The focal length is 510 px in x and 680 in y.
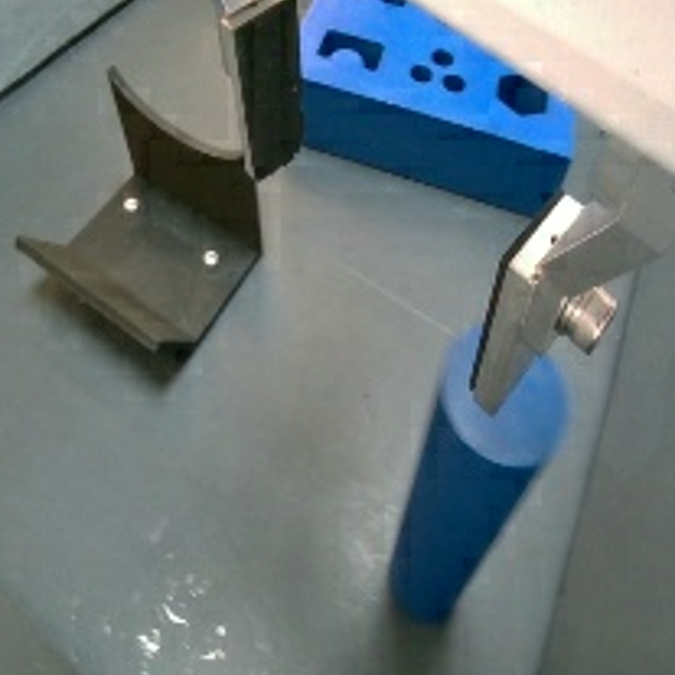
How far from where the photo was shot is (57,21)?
0.479m

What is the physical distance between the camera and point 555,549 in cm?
29.1

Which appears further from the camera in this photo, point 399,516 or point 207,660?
point 399,516

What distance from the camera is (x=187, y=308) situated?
350mm

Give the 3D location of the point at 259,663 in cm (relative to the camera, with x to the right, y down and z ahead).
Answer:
(-4.0, 12.6, 26.0)

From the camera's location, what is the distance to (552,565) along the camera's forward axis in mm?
286

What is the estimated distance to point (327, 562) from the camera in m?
0.284

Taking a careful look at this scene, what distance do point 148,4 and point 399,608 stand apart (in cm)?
50.0

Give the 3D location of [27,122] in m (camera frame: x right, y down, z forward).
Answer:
(-0.265, -0.138, 0.440)

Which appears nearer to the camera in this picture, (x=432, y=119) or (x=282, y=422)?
(x=282, y=422)

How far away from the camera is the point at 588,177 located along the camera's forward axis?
0.435m

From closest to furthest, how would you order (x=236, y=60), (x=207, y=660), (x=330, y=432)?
(x=236, y=60), (x=207, y=660), (x=330, y=432)

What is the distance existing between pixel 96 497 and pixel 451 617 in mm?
208

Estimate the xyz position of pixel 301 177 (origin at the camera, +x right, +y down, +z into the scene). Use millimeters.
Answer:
(-29, -98, 421)

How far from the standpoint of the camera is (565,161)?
37.1cm

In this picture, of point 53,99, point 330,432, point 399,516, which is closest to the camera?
point 399,516

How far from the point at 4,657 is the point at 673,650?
11.99 inches

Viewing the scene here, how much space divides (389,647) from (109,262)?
10.60 inches

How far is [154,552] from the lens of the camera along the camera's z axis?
283 millimetres

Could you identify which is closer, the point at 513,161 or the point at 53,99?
the point at 513,161

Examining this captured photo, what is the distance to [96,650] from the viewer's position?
0.260 metres

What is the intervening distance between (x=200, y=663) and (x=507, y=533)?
0.583 feet

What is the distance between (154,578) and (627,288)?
14.18 inches
